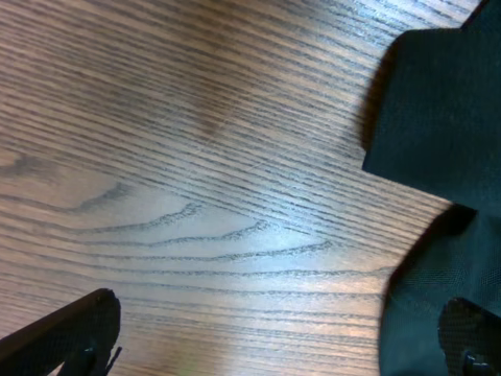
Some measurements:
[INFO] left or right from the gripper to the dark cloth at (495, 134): Right.
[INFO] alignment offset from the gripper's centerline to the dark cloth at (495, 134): Right 0.07 meters, then up 0.04 meters.
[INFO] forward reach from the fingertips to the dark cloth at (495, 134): 0.04 meters.
